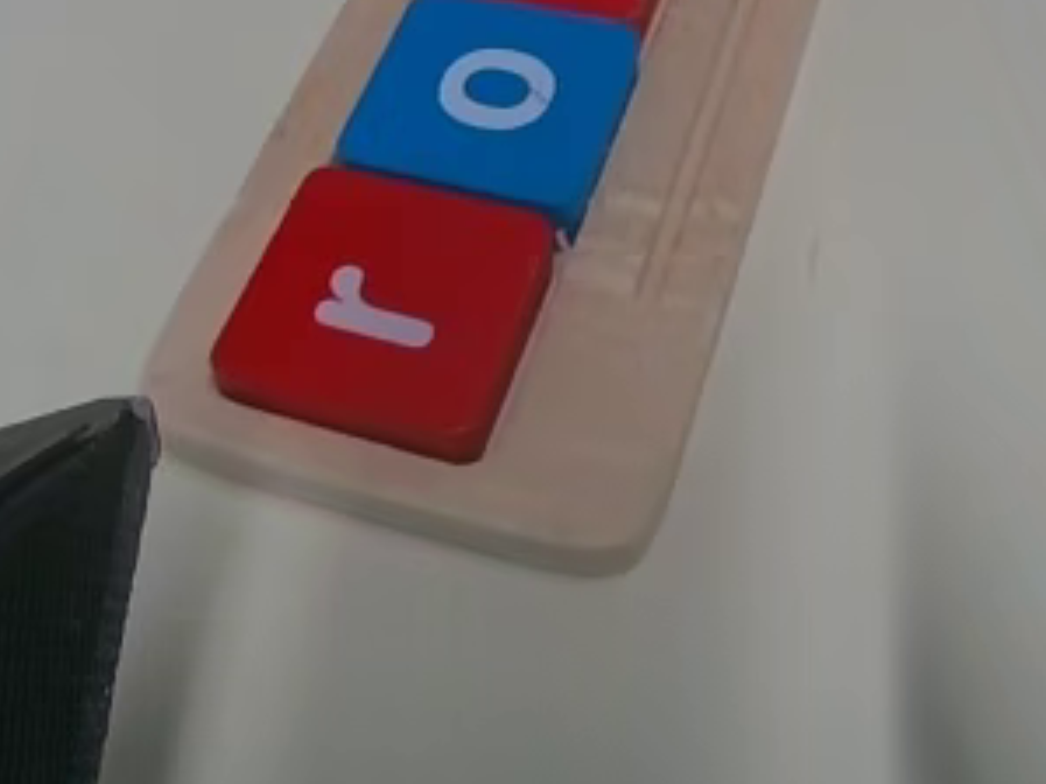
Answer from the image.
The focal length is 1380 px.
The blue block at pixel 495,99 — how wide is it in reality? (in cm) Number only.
2.8
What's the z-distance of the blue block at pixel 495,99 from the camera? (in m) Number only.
0.149
